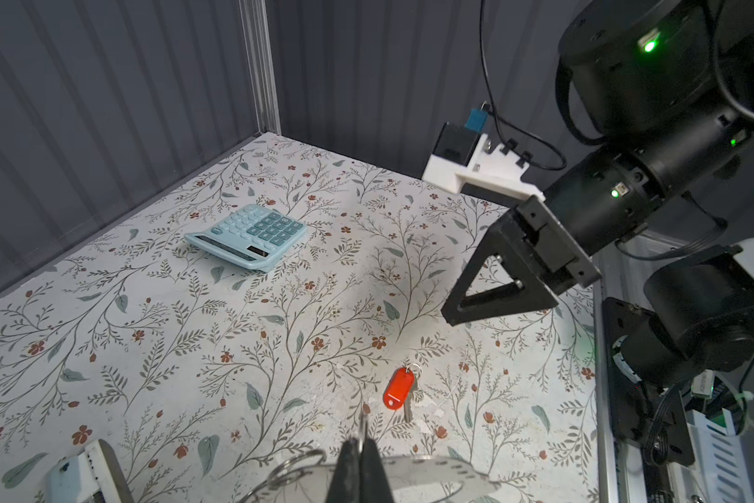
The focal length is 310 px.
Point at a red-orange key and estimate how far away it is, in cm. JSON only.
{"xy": [399, 388], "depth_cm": 35.1}
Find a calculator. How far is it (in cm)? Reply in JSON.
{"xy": [253, 237], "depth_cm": 46.9}
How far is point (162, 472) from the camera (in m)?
0.290
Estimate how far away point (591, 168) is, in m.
0.220
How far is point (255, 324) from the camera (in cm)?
39.9
